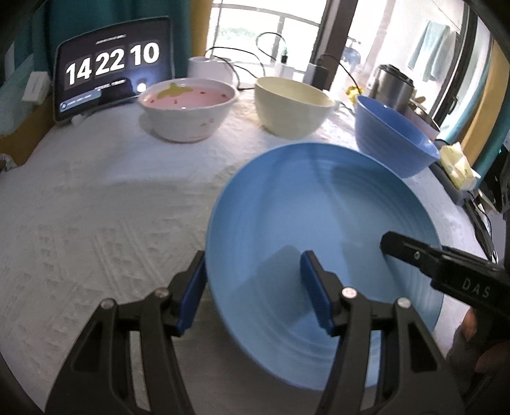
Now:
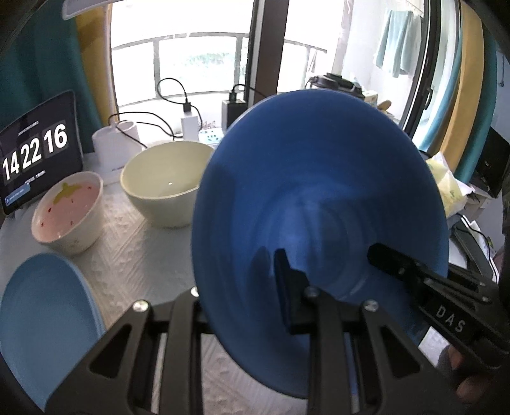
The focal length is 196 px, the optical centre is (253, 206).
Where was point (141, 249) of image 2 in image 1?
[264, 146]
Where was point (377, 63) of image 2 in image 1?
[409, 64]
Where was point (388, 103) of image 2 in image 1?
[423, 98]
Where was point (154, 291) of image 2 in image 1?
hidden
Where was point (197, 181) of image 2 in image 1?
[300, 112]
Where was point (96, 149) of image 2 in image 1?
[190, 72]
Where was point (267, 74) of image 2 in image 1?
[333, 53]
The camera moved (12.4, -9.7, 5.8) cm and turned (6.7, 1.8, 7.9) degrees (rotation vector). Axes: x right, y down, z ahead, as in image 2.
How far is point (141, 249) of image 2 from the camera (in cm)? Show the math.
Same point in image 1: (264, 146)
Lens distortion: too large to triangulate
Depth ≈ 19.2 cm
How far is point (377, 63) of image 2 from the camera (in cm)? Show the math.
Same point in image 1: (409, 64)
Lens distortion: too large to triangulate
Depth ≈ 114.2 cm
